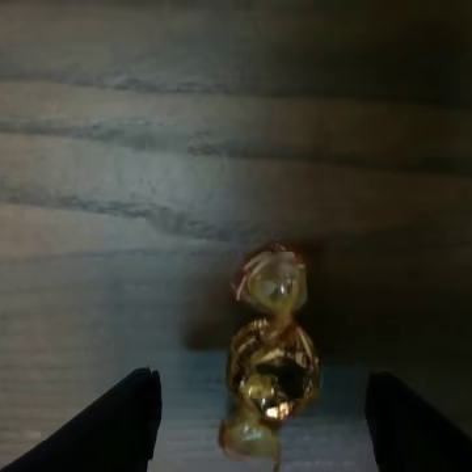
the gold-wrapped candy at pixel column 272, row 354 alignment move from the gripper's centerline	right by 0.0 in, up by 0.3 in
